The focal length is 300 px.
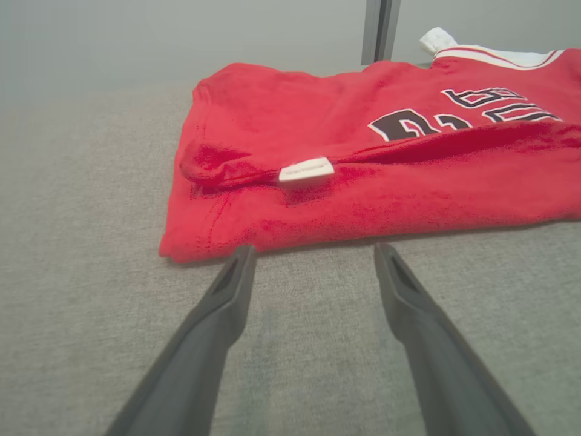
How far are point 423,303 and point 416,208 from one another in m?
0.08

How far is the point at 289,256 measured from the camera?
0.14 m

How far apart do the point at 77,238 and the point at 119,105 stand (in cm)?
18.5

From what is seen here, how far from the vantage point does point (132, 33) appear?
51.6cm

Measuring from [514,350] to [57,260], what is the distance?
0.713ft

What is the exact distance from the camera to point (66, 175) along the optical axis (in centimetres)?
21.2

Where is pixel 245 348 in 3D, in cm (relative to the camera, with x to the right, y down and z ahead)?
(-1.8, 5.3, 11.9)

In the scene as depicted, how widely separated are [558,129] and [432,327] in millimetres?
187

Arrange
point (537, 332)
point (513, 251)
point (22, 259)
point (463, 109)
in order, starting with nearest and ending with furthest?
point (537, 332), point (513, 251), point (22, 259), point (463, 109)

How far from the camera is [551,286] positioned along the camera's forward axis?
122 millimetres

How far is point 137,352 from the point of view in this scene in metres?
0.12

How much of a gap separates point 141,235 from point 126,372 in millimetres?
70

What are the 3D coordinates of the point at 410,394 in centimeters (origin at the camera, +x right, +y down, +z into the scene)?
(4.4, 6.6, 10.2)

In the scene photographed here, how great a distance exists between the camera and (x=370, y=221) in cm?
13.9

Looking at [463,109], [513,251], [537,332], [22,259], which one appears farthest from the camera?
[463,109]

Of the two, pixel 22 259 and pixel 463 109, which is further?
pixel 463 109

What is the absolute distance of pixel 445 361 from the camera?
0.193 ft

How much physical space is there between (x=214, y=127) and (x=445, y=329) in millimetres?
203

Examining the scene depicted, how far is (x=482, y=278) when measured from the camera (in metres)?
0.13

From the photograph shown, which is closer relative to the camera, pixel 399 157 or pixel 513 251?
pixel 513 251

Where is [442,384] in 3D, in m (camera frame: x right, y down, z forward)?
(0.031, 0.034, 0.056)

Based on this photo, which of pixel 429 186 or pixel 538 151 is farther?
pixel 538 151

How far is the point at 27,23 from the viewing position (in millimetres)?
475
